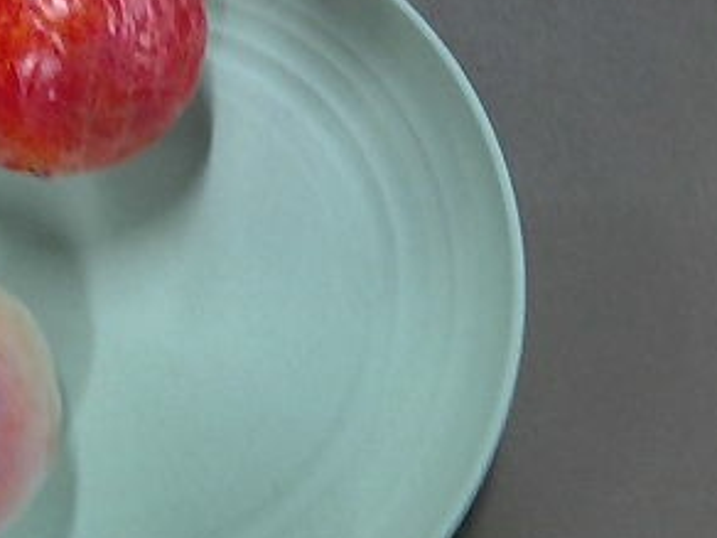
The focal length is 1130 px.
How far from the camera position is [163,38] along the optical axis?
0.906ft

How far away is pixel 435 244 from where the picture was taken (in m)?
0.312

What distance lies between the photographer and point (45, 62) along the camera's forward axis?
0.860 ft

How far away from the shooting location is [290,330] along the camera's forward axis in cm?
32.0

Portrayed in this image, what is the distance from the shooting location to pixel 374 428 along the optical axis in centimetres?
31.3

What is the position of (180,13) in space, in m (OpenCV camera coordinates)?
(-0.045, -0.065, 0.280)

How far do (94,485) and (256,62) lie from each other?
0.128 metres

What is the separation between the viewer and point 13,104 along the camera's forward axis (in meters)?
0.266

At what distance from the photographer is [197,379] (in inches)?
12.59

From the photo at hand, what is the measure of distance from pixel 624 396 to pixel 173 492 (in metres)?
0.126

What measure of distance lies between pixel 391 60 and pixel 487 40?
3.5cm

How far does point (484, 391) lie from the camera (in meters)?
0.298

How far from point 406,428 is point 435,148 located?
0.247ft

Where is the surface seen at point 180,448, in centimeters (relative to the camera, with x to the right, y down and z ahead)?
(-5.0, 5.0, 31.8)

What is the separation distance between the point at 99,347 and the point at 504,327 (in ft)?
0.374

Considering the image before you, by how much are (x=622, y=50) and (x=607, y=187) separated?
40mm

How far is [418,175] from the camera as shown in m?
0.311

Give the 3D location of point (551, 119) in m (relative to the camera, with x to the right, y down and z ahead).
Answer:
(0.054, -0.043, 0.325)
